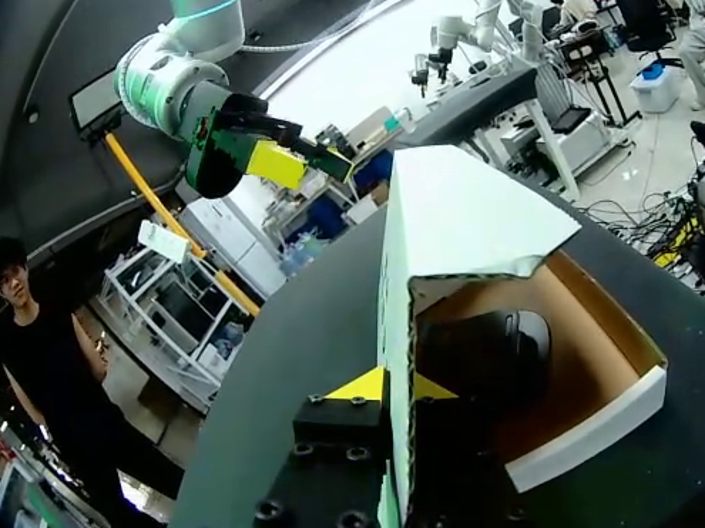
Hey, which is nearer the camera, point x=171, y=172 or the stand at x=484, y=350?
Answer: stand at x=484, y=350
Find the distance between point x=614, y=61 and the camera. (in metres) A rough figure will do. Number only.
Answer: 2.22
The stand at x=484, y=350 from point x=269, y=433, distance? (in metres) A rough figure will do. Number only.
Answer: 0.26
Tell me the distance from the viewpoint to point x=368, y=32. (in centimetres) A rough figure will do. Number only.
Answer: 371
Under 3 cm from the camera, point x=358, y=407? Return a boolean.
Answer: false
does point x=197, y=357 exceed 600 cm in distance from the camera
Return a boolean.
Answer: false
